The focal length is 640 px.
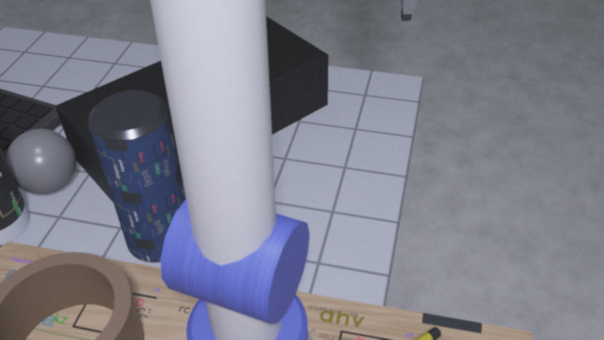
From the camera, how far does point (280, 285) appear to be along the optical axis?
352 mm

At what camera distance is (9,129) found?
60.0 centimetres

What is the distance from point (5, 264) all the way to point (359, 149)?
0.318m

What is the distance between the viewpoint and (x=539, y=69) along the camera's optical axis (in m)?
1.744

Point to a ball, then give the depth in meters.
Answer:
[41,161], 0.525 meters

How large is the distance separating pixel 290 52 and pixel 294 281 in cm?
29.2

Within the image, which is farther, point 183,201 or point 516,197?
point 516,197

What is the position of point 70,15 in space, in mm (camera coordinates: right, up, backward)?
(-726, 483, -2000)

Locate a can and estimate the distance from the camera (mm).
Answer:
[139, 167], 431 mm

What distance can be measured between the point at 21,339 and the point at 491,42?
5.446 feet

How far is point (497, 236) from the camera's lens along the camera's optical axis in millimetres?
1310

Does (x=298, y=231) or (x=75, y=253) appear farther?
(x=75, y=253)

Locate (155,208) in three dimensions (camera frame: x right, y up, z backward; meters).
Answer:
(-0.106, -0.028, -0.461)

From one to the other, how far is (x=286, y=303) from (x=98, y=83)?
1.348 feet

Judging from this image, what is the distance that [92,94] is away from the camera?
56.7 cm

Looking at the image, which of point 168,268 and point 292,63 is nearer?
point 168,268

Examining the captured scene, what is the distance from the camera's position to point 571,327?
3.775ft

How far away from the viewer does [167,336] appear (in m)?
0.453

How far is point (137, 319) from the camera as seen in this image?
1.429 feet
